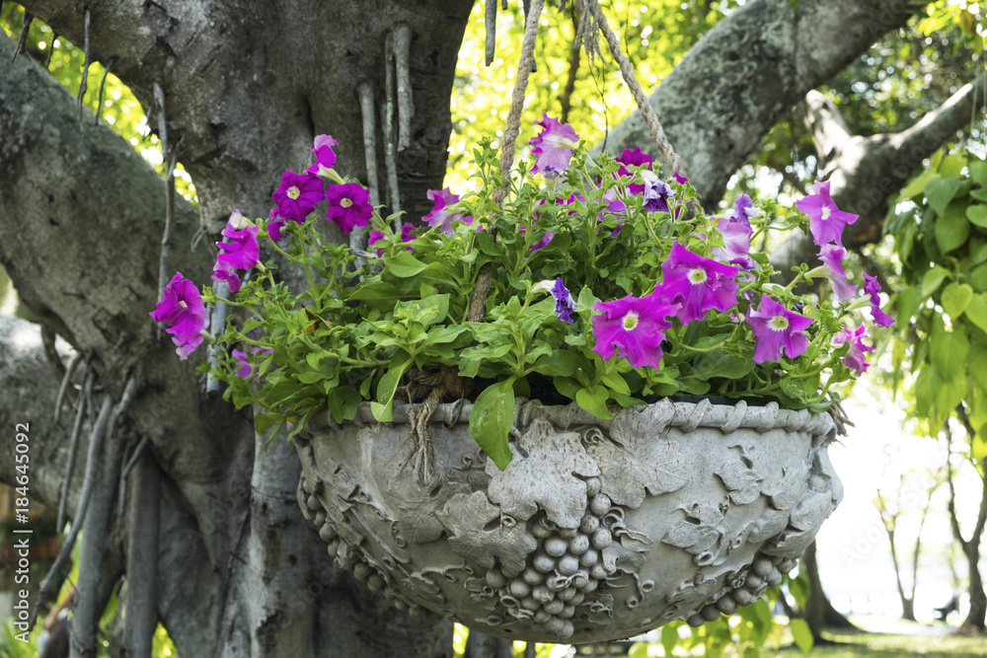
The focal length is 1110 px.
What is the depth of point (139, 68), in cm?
107.6
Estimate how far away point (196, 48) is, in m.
1.085
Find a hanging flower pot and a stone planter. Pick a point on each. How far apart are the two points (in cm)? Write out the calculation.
Hanging flower pot: pixel (552, 338), depth ≈ 76.8 cm
Stone planter: pixel (575, 515), depth ≈ 76.2 cm
Difference across the image ≈ 12.2 cm
Depth difference = 76.8 - 76.2 = 0.6 cm
Total distance = √(difference across the image² + depth difference²) = √(12.2² + 0.6²) = 12.2 cm
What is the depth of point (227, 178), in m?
1.122
